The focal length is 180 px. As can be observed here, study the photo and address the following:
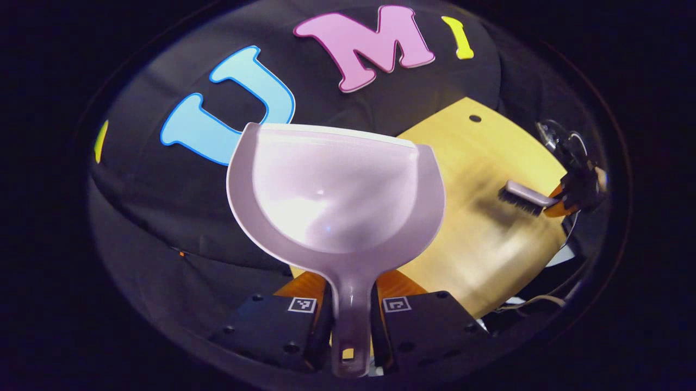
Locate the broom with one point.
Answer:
(524, 196)

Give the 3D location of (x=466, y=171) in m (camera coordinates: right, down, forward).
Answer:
(0.260, -0.067, 0.312)

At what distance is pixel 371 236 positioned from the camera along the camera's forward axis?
0.484ft

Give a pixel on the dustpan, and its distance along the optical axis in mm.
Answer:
[334, 195], 152 mm

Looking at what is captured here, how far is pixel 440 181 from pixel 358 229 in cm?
9.0

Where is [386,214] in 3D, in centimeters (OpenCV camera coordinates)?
(3.5, 1.6, 15.3)

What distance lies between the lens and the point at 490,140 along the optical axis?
11.86 inches

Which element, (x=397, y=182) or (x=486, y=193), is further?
(x=486, y=193)

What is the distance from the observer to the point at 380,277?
10.5 cm

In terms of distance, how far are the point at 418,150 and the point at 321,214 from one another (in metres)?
0.122

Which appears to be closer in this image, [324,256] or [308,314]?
[308,314]

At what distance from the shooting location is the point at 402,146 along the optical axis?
0.528 feet

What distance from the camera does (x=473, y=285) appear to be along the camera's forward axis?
207 mm

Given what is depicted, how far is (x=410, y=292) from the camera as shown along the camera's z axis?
0.276 ft

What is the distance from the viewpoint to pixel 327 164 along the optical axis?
15.1 cm

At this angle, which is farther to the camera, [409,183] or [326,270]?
[409,183]

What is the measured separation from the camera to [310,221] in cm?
14.6

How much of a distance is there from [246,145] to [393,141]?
0.140m

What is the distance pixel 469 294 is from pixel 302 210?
313 mm
